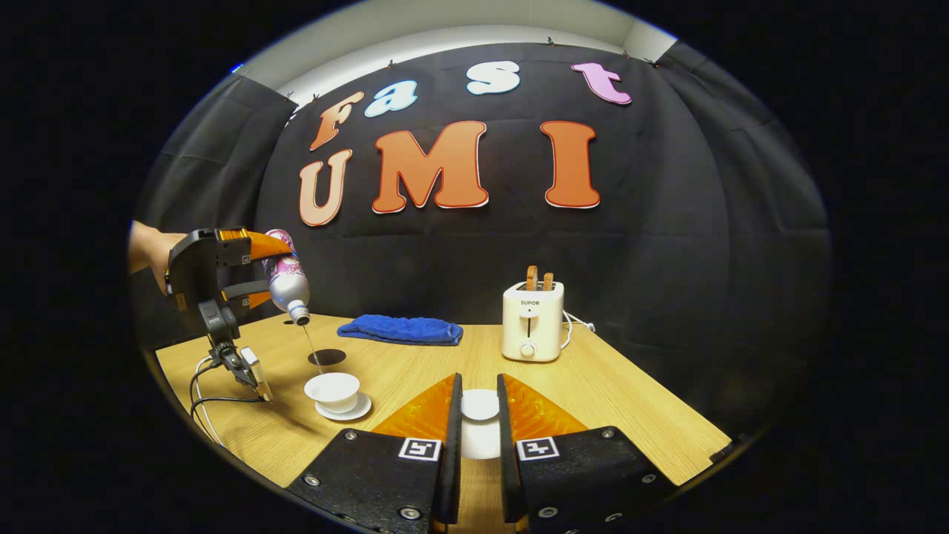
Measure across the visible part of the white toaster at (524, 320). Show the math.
Physical size ≈ 12.3 cm
Endpoints: (503, 320), (563, 322)
Size in pixels = √((563 - 503)² + (322 - 320)²) = 60 px
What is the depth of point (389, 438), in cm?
6.8
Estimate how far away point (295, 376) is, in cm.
33.3
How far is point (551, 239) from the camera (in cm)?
62.5
